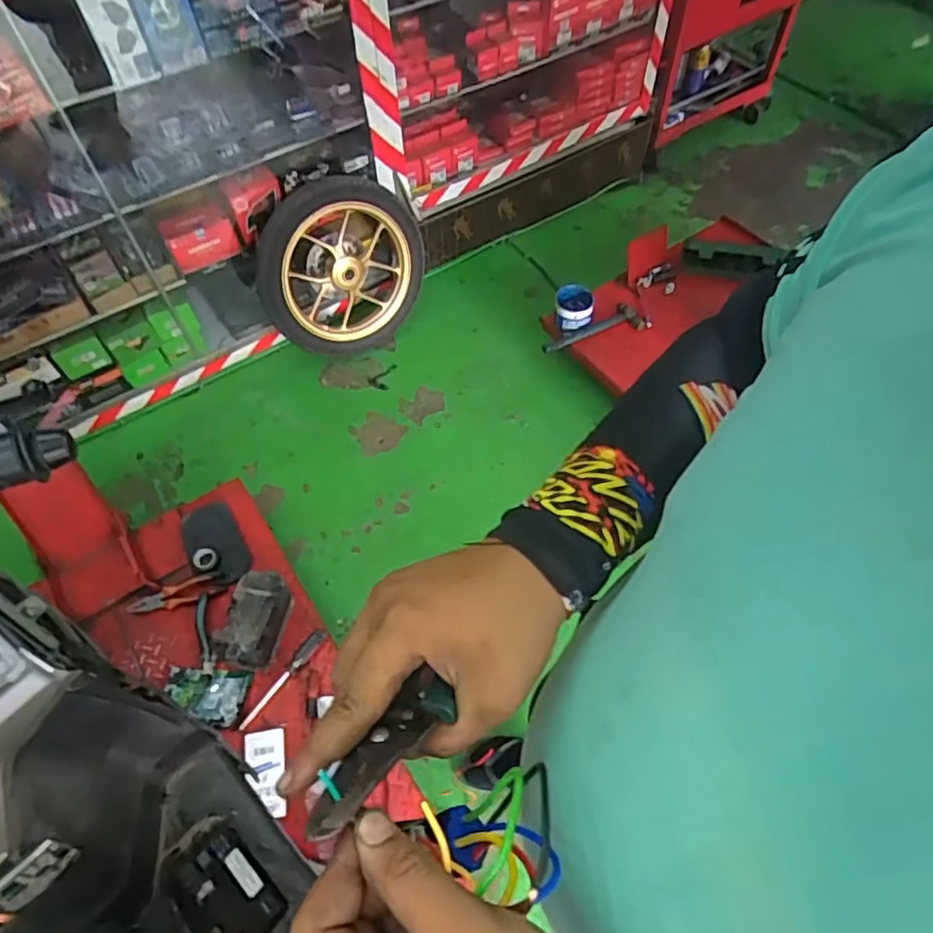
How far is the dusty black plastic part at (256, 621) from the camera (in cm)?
125.6
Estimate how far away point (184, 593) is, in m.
1.319
